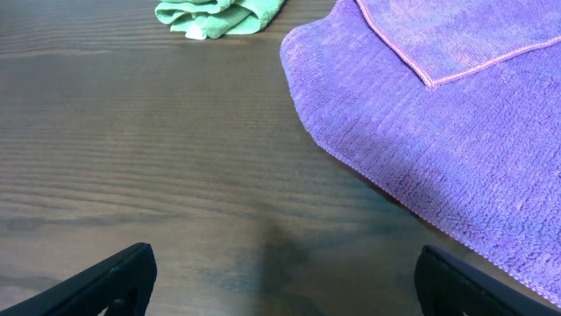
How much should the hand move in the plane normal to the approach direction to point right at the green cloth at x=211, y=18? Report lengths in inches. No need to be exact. left by 3, up by 3
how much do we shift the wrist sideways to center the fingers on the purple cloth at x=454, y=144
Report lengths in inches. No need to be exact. right by 5
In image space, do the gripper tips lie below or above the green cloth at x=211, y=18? below
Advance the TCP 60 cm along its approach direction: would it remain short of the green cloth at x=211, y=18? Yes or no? no
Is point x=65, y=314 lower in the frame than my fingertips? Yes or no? yes
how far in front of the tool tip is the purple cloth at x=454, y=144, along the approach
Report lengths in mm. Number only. 112
